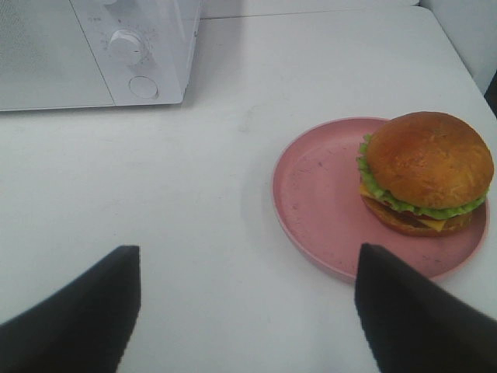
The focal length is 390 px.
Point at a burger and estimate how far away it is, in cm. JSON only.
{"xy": [425, 163], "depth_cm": 33.1}
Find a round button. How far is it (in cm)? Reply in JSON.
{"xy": [142, 85], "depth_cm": 49.7}
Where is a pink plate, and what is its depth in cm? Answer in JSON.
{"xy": [323, 215], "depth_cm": 40.6}
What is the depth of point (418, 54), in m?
0.581
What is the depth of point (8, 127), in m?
0.538
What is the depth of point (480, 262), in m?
0.366
